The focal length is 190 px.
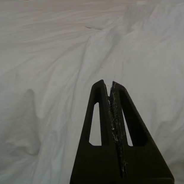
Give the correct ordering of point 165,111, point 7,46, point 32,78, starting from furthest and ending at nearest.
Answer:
point 7,46, point 32,78, point 165,111

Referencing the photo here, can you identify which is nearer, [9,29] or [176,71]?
[176,71]

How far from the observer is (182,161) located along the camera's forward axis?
33.5cm

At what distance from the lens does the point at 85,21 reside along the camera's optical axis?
79.1 centimetres

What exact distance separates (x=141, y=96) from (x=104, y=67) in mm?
94

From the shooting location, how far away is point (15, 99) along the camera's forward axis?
0.394 metres

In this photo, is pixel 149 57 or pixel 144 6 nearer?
pixel 149 57

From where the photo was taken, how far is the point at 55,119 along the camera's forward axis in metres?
0.372

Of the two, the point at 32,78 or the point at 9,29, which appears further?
the point at 9,29

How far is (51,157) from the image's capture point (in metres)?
0.347

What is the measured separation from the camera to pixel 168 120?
12.66 inches

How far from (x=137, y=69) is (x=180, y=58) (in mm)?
90

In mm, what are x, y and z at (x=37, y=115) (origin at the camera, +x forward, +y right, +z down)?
(382, -107, 47)

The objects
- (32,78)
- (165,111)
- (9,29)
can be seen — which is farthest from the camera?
(9,29)

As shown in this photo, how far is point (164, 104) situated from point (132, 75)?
0.255 ft

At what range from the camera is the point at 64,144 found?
1.107ft

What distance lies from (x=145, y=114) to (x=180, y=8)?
331mm

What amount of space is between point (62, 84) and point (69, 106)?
0.179 feet

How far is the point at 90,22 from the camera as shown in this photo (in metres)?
0.770

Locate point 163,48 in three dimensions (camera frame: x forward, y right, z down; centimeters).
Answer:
(39.0, 14.6, -8.8)

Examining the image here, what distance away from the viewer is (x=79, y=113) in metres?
0.348

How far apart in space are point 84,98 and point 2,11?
0.851 meters

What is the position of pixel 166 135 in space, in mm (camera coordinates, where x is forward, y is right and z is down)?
(321, 126, 74)
